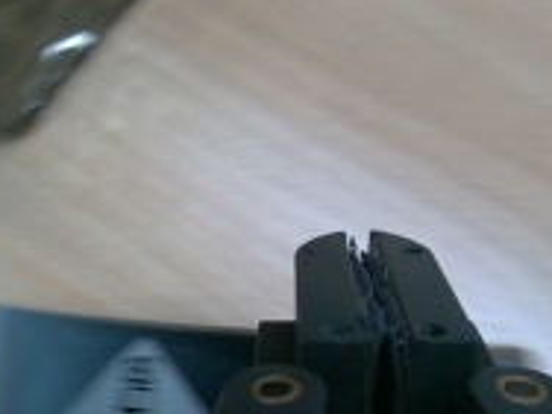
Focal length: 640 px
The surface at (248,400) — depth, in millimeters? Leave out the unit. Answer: 68
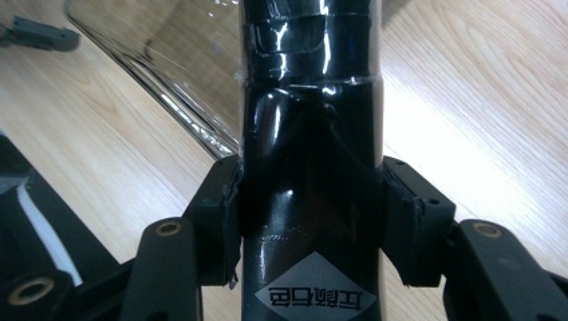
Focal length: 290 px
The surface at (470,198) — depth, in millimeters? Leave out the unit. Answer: 207
